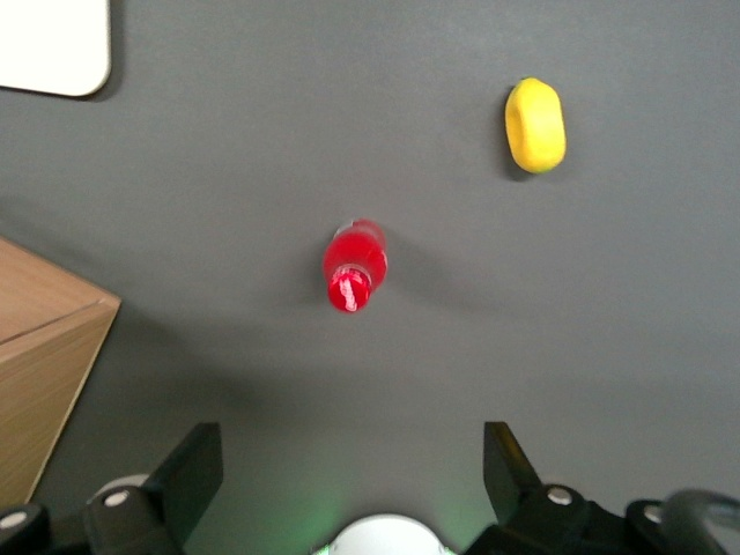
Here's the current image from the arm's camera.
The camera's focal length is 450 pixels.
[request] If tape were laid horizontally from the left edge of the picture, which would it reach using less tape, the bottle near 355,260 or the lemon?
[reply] the bottle
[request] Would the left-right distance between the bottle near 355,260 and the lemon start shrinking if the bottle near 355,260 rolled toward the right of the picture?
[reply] yes
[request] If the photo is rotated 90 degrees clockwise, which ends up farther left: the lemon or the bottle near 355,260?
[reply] the bottle
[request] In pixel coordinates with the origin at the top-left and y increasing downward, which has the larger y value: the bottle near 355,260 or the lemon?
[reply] the bottle
